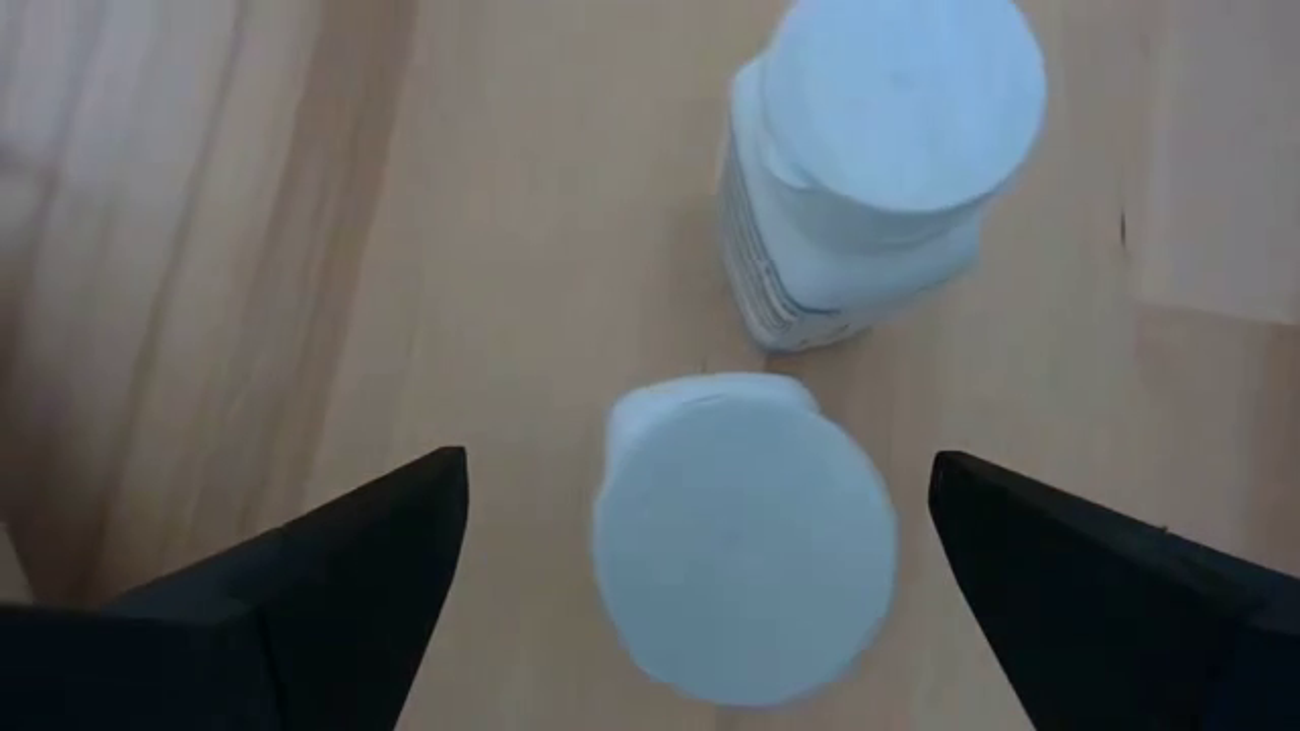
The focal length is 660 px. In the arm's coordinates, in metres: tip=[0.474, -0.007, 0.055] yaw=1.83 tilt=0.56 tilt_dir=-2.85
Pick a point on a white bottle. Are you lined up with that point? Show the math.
White bottle: pixel (744, 541)
Going straight down, the gripper lands at: (715, 486)
Error right in the image: about 0.002 m
Error up in the image: about -0.008 m
Image right, in the arm's axes = (cos(yaw), sin(yaw)) = (cos(1.83), sin(1.83)) = (-0.256, 0.967)
Image up, in the arm's axes = (-sin(yaw), cos(yaw)) = (-0.967, -0.256)
Move = error right * image right + error up * image up = 0.002 * (-0.256, 0.967) + (-0.008) * (-0.967, -0.256) = (0.007, 0.004) m
Goal = tip + move = (0.474, -0.007) + (0.007, 0.004) = (0.481, -0.003) m
Length of the move = sqrt(0.007^2 + 0.004^2) = 0.008 m
Lined up (within 0.02 m)? 0.008 < 0.02, so yes
